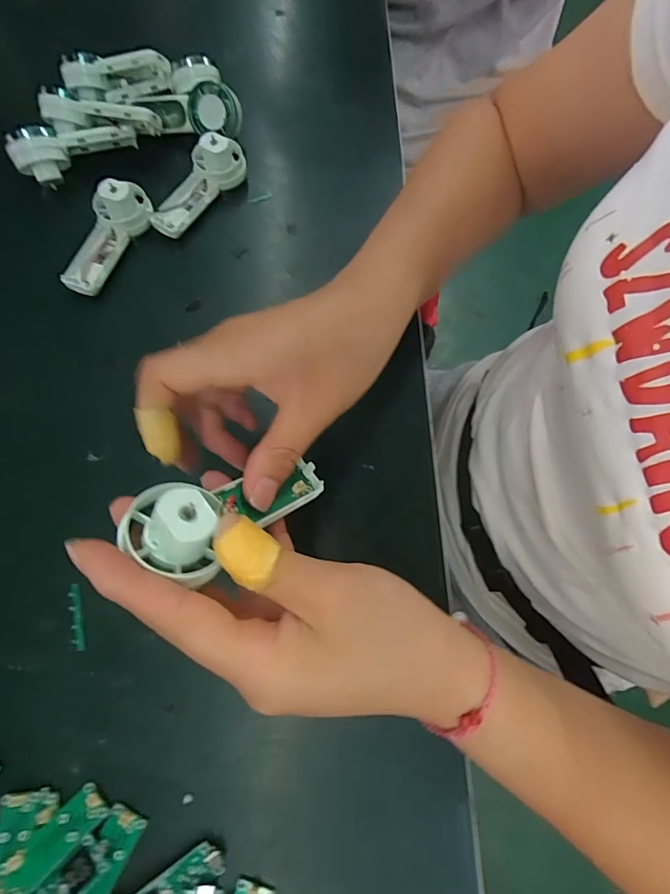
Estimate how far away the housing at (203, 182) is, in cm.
34.0
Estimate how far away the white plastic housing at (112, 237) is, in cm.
32.3
